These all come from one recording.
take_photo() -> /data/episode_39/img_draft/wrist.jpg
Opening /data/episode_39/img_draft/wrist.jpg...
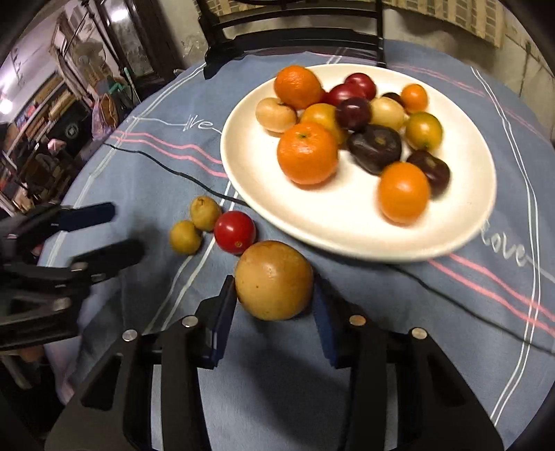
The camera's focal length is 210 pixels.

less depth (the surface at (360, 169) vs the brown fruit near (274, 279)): the brown fruit near (274, 279)
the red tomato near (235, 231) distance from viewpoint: 14.1 centimeters
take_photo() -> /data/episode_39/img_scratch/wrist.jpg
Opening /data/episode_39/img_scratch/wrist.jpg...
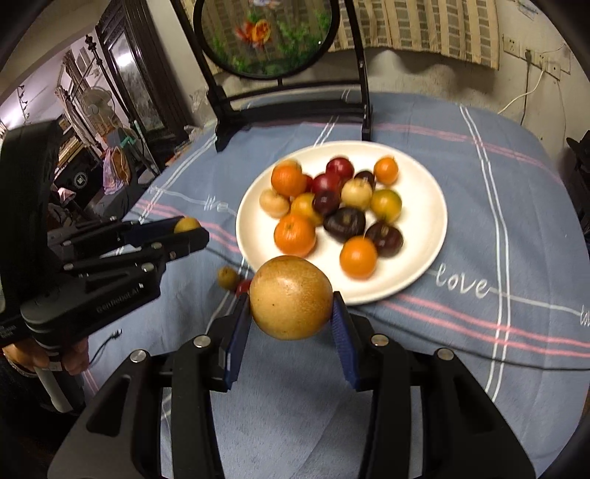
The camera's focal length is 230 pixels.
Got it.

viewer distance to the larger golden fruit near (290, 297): 10.2 centimeters
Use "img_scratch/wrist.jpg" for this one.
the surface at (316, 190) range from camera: 27.4 centimeters
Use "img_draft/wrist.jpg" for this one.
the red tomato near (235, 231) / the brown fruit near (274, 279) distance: 5.2 centimeters
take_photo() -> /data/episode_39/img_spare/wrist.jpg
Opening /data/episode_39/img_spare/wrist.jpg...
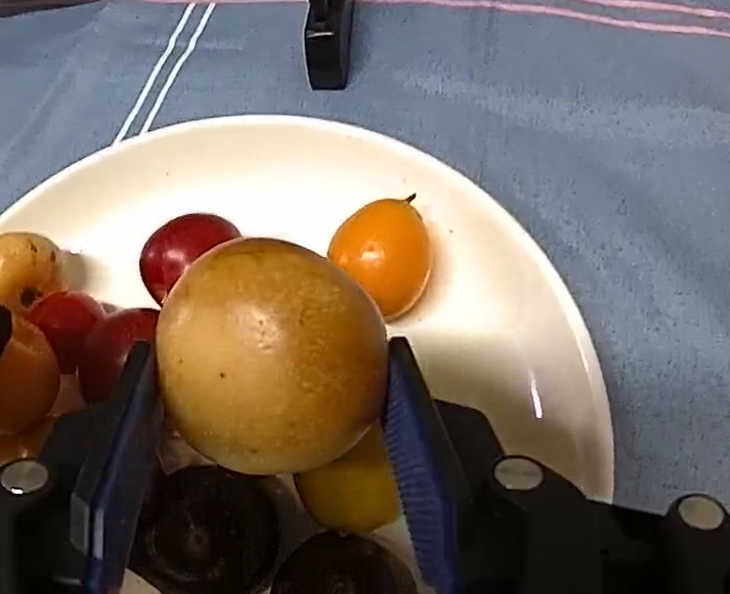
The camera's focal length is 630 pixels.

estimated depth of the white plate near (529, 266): 19.5 centimeters
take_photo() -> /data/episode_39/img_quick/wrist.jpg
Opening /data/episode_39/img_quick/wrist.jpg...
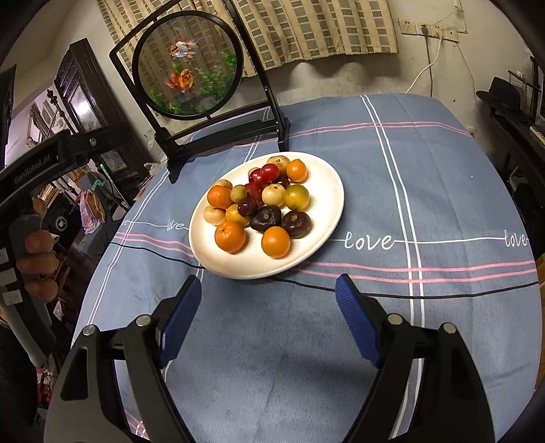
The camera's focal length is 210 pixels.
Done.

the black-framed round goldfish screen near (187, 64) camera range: 35.7 centimeters
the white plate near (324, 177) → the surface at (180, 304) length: 29.0 centimeters
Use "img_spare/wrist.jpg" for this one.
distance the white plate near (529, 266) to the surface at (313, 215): 8.4 centimeters
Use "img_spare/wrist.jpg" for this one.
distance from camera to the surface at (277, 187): 23.7 centimeters
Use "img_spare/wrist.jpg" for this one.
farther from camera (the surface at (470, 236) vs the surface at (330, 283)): the surface at (470, 236)
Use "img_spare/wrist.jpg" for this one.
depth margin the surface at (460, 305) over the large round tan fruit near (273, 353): 10.5 centimeters
